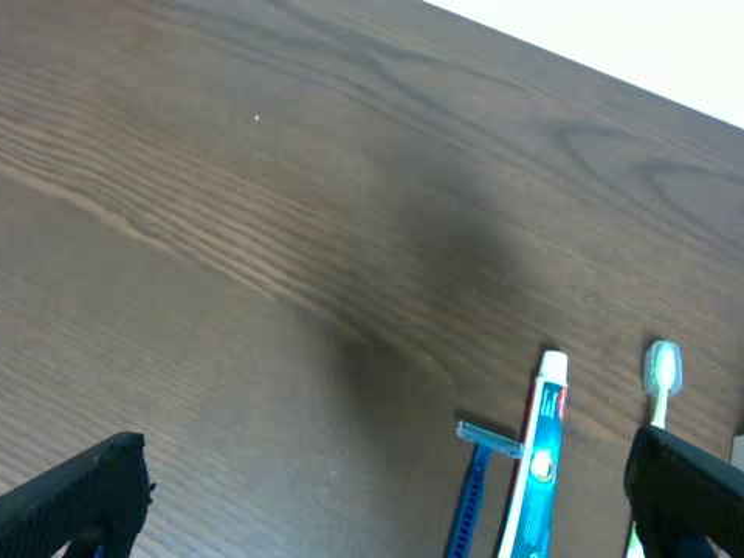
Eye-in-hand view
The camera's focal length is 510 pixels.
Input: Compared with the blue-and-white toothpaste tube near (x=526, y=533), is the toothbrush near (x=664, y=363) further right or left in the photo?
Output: right
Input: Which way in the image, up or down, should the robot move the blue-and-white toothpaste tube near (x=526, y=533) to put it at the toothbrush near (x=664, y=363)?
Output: up
